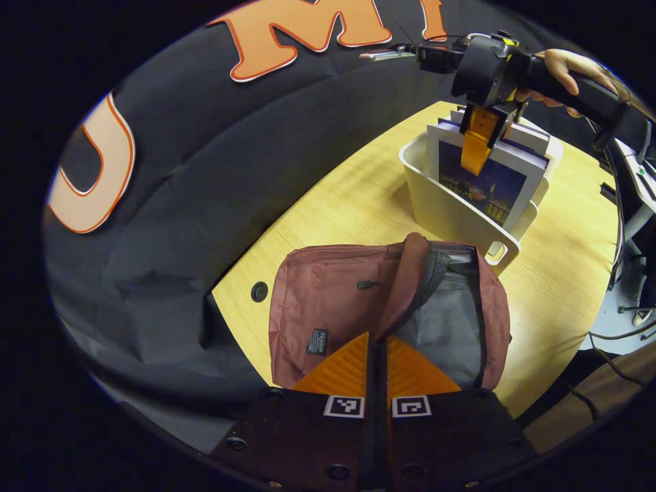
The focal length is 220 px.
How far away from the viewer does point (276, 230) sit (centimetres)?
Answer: Point (276, 230) sits about 54.5 centimetres away.
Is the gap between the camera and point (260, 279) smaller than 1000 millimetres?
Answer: Yes.
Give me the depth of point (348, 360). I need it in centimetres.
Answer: About 10.7 centimetres from the camera.
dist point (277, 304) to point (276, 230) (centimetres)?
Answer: roughly 24.5 centimetres
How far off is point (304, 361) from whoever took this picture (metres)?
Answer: That's 0.301 metres.
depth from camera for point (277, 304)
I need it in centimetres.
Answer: It's roughly 36.1 centimetres from the lens.
